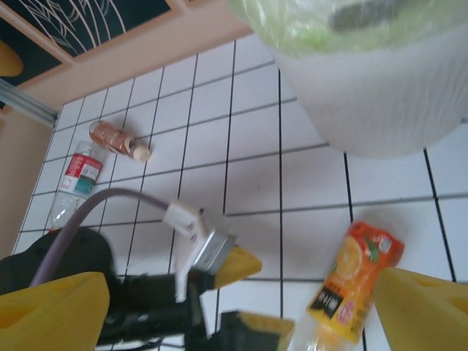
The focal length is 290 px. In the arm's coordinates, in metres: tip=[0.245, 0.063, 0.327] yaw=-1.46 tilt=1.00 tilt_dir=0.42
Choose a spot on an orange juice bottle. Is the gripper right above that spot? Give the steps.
Orange juice bottle: at (330, 325)
Going straight down, the gripper lands at: (347, 309)
Offset right in the picture ≈ -0.019 m
Offset up in the picture ≈ -0.015 m
Picture right, in the arm's axes = (cos(yaw), sin(yaw)) = (cos(-1.46), sin(-1.46)) = (0.111, -0.994)
Picture up, in the arm's axes = (-sin(yaw), cos(yaw)) = (0.994, 0.111)
Move = offset right × picture right + offset up × picture up = -0.019 × (0.111, -0.994) + (-0.015) × (0.994, 0.111) = (-0.017, 0.017) m
New position = tip + move = (0.245, 0.063) + (-0.017, 0.017) = (0.228, 0.080) m
Distance to move = √((-0.017)² + 0.017²) = 0.024 m
Lined up (within 0.02 m)? 0.024 ≥ 0.02, so no
